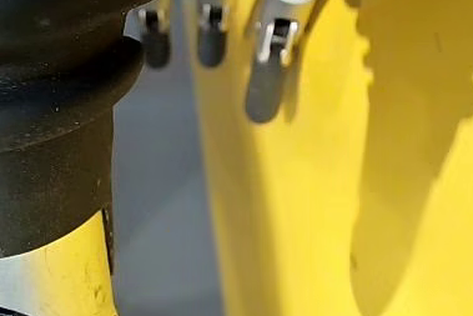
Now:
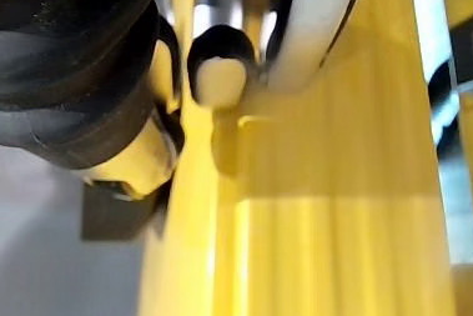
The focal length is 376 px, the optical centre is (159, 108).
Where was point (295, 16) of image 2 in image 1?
moved
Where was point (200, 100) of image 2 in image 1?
moved
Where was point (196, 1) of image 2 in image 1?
moved
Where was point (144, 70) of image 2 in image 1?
on the gripper
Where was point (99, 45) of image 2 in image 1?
on the gripper
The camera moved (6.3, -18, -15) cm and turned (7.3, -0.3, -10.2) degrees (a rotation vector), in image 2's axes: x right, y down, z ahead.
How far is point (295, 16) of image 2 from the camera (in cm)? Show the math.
In image 1: it moved, so can't triangulate
Depth: about 10.7 cm
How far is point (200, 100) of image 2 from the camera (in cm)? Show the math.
In image 1: it moved, so can't triangulate
Depth: about 12.4 cm
